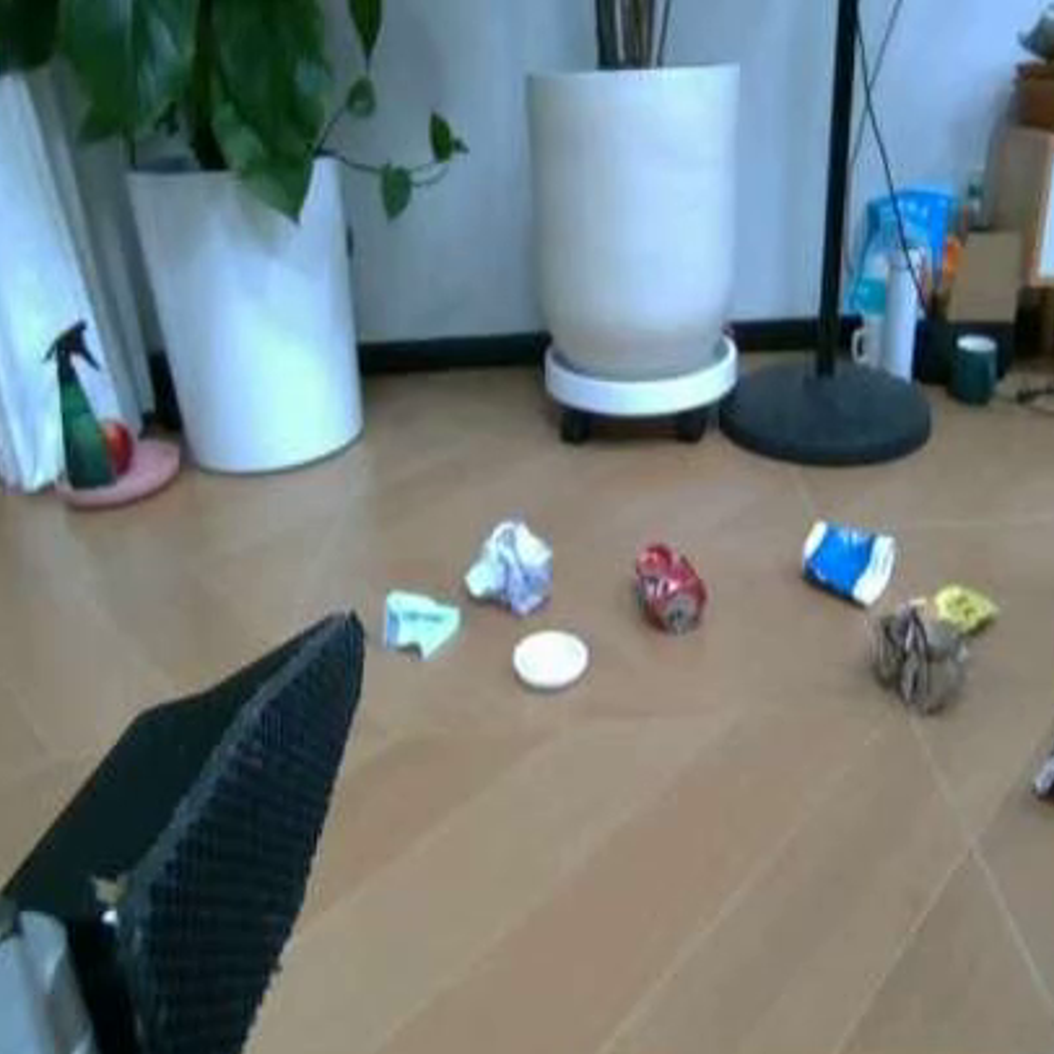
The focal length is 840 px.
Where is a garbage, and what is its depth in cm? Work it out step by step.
Position in the image: (663, 588)
Edges: (655, 542), (685, 631)
Span in pixels = √((685 − 655)² + (631 − 542)²) = 94 px
Real span ≈ 12.6 cm
Depth = focal length × real span / span in pixels = 840 × 12.6 / 94 = 112.6 cm
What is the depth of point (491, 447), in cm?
165.1
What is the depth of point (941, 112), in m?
1.911
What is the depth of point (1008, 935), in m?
0.735
